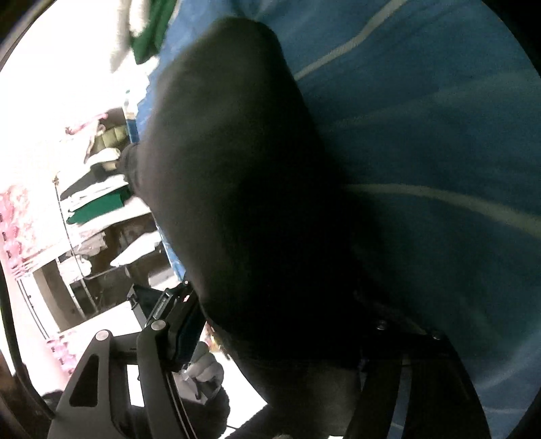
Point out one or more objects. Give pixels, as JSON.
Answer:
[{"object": "jacket", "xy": [243, 189]}]

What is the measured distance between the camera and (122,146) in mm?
1466
